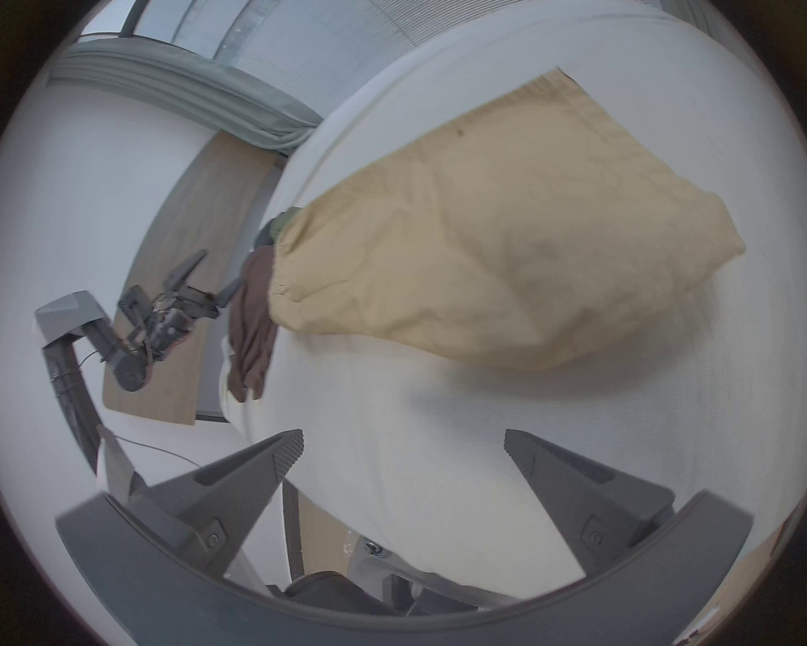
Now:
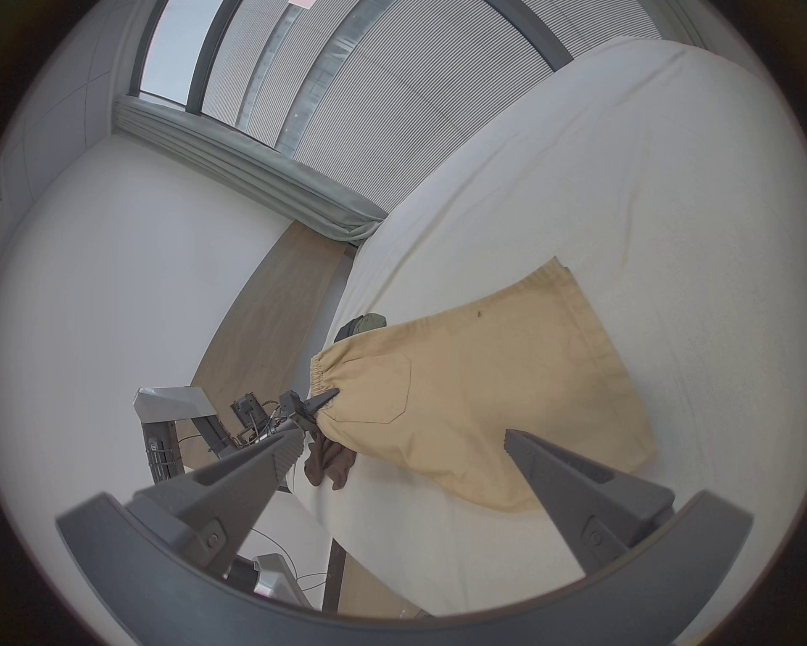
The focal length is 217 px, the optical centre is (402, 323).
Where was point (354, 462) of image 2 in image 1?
[270, 362]
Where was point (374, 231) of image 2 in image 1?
[307, 137]
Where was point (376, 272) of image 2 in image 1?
[303, 172]
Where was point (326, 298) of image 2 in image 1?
[252, 211]
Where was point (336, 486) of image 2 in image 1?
[255, 395]
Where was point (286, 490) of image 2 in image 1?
[219, 419]
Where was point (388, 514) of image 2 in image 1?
[298, 409]
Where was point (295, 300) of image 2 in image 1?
[217, 214]
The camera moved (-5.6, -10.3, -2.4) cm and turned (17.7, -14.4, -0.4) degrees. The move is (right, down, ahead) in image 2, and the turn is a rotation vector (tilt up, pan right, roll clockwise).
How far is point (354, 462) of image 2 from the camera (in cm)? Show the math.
Match in image 1: (270, 362)
Lens distortion: too large to triangulate
Depth by eye ≈ 41.4 cm
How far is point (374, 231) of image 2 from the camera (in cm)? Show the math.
Match in image 1: (307, 137)
Lens distortion: too large to triangulate
Depth by eye ≈ 128.5 cm
